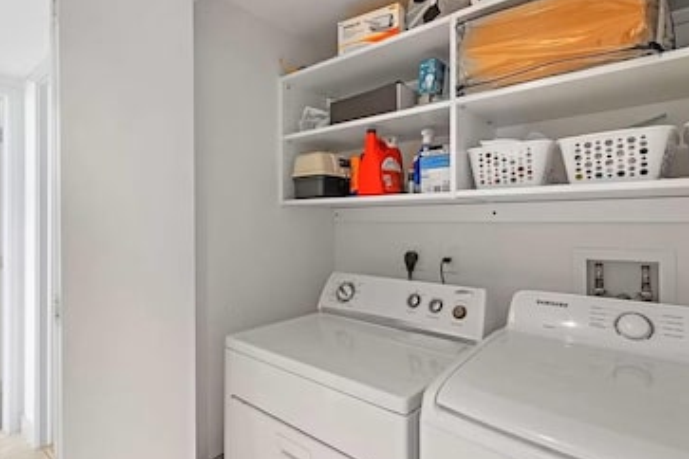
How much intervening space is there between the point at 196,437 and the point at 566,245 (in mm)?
1546

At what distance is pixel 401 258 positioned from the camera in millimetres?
1899

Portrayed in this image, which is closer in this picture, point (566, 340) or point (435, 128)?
point (566, 340)

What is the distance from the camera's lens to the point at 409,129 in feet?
5.61

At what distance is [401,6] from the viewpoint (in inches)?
58.8

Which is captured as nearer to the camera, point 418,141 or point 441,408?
point 441,408

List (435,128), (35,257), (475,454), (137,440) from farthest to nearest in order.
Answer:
(35,257) > (435,128) > (137,440) > (475,454)

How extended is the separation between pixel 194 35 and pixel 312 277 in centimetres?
120

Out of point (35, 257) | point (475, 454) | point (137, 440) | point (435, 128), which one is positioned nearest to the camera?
point (475, 454)

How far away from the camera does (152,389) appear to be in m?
1.30

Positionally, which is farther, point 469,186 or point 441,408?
point 469,186

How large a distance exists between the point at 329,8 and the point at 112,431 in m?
1.77

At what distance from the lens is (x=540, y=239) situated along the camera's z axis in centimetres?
155

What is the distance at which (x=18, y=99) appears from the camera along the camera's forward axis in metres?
2.49

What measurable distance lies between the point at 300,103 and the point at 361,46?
48 cm

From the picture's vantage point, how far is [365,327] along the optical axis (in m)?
1.65

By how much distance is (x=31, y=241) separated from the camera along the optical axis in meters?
2.44

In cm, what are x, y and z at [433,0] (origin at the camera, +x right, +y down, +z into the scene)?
(29, -76, 134)

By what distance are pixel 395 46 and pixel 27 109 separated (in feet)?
8.35

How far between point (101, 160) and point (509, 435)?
4.25 feet

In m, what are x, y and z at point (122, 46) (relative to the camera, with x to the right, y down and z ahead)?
(-0.70, -0.58, 1.19)

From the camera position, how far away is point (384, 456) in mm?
1051

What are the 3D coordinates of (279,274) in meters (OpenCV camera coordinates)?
(-0.32, 0.20, 1.86)
